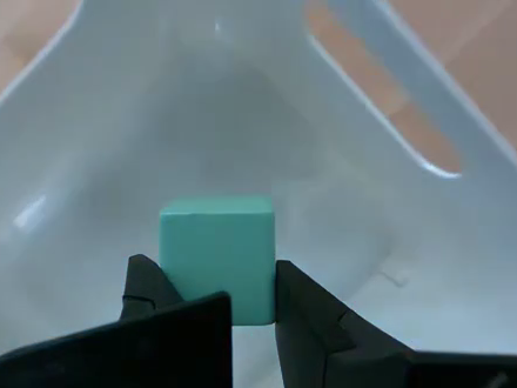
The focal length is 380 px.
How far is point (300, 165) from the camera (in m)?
0.15
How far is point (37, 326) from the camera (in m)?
0.16
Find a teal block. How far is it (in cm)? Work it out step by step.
Location: (216, 252)
Edge pixels: (160, 261), (274, 261)
Apparent size = 274 - 160 = 114 px
Real size ≈ 2.9 cm
Depth = focal length * real size / apparent size = 380 * 2.9 / 114 = 9.7 cm
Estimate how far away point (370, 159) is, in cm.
15.4
